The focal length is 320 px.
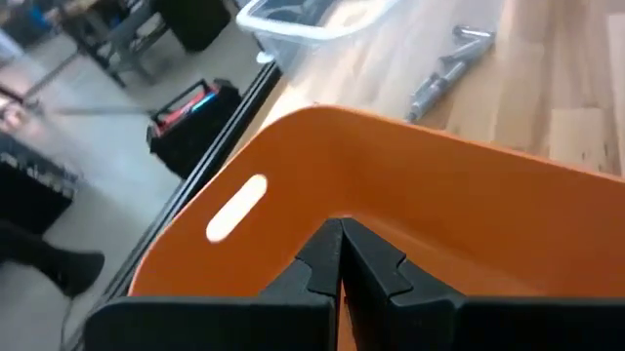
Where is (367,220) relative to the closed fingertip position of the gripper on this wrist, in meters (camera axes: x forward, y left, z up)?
(0.183, -0.039, -0.020)

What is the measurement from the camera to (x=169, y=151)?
1583mm

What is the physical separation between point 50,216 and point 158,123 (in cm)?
137.9

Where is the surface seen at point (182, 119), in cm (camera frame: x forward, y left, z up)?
(154.9, 65.2, 29.0)

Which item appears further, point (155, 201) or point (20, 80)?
point (20, 80)

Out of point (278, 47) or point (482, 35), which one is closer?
point (278, 47)

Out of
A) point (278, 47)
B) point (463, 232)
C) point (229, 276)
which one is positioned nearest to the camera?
point (463, 232)

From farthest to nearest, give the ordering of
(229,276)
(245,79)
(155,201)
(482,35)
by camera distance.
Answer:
(245,79) > (155,201) > (482,35) > (229,276)

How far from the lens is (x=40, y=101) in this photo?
3.891m

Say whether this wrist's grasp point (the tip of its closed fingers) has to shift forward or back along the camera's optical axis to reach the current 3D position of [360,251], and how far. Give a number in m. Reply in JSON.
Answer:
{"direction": "back", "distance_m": 0.031}

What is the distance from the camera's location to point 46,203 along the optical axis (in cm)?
221.2

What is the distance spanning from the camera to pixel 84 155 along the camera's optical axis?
9.021ft

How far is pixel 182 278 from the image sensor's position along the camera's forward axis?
0.709ft

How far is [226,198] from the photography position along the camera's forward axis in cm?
22.9

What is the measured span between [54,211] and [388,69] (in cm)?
271.5

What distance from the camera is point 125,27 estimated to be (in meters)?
2.962

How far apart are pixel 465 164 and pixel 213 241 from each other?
0.176 meters

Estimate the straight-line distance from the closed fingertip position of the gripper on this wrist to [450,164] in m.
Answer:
0.103

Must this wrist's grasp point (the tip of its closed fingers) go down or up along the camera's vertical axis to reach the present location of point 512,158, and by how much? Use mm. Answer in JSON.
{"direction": "up", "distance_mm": 29}

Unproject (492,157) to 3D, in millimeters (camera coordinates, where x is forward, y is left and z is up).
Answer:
(158, -89, 10)

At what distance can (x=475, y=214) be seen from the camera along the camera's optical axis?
0.650 feet

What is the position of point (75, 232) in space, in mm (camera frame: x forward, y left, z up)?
(2067, 1580, -359)

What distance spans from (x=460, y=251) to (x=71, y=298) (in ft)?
6.941

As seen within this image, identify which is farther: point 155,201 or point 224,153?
point 155,201

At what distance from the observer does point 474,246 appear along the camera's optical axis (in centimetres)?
22.1

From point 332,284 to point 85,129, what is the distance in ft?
12.572

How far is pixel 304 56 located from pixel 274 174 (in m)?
0.140
